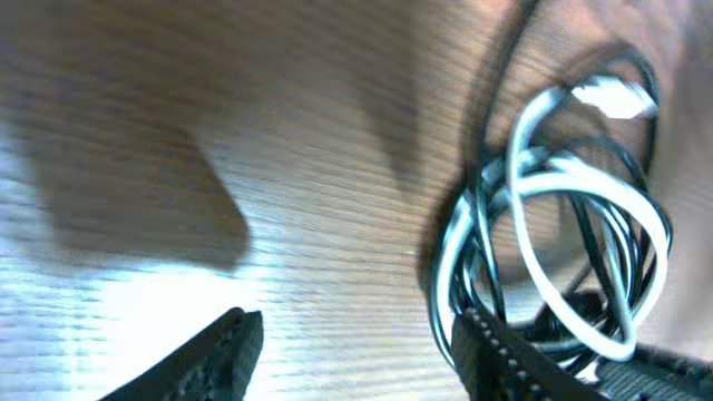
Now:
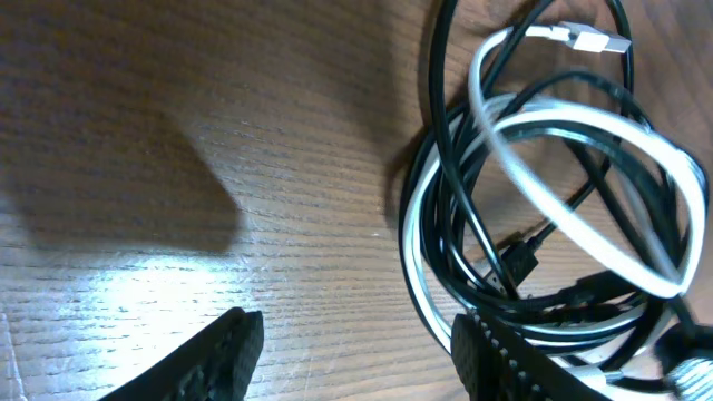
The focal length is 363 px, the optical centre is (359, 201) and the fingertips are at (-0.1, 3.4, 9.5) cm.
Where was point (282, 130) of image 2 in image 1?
[313, 157]
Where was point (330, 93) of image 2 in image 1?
[366, 127]
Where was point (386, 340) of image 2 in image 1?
[408, 356]
